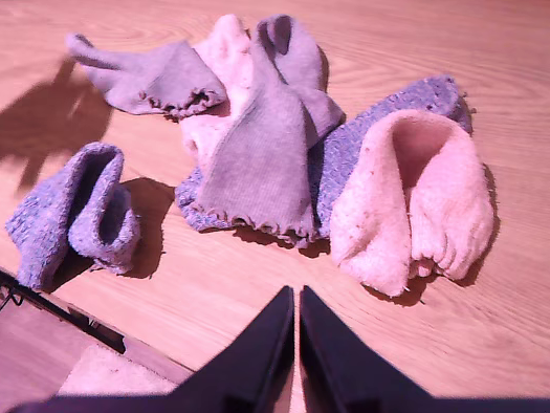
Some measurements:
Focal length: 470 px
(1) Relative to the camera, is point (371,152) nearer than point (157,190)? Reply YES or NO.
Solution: YES
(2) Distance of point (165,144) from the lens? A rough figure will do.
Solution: 17 inches
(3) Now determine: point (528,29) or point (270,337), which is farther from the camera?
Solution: point (528,29)
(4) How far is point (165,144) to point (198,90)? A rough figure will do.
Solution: 2 inches
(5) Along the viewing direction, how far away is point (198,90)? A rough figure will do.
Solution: 16 inches
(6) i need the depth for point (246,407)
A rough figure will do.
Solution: 3 inches
